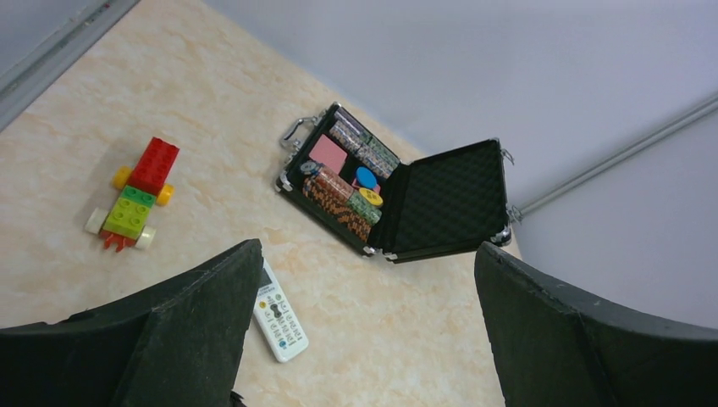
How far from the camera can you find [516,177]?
1.13 metres

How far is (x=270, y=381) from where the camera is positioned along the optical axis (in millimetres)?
428

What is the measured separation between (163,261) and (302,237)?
0.678 ft

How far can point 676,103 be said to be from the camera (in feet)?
3.00

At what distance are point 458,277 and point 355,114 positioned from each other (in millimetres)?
453

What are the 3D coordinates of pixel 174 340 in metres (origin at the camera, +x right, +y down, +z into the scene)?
(-0.044, 0.032, 0.085)

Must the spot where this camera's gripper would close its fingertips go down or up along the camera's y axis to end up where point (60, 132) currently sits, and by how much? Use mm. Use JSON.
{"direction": "up", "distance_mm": 102}

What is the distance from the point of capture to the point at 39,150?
15.56 inches

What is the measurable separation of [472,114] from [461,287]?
0.45 meters

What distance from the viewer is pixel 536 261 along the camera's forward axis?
3.660 feet

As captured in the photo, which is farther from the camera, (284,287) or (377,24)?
(377,24)

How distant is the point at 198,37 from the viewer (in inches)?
26.06

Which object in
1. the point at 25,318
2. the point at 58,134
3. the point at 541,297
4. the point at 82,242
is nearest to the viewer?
the point at 541,297

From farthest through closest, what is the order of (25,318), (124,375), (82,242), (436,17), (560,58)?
(560,58), (436,17), (82,242), (25,318), (124,375)

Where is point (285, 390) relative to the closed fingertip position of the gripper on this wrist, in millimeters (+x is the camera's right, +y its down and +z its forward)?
(-95, 204, 286)

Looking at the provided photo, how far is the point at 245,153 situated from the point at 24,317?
0.34 meters

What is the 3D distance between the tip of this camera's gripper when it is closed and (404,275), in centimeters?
55.8

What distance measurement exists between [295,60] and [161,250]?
56.8 cm

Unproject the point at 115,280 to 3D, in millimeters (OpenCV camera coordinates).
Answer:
(-261, 80, 380)

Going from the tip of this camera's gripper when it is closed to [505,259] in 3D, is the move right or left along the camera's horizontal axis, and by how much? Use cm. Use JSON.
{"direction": "right", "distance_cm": 4.6}

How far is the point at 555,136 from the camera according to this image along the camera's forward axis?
100.4cm

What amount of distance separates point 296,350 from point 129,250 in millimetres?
225

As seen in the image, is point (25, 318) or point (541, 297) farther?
point (25, 318)

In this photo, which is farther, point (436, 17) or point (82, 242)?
point (436, 17)

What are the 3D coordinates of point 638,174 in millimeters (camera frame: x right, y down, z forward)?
(743, -80, 981)

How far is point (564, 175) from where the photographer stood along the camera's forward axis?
3.661 ft

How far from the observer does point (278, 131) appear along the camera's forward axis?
2.203 ft
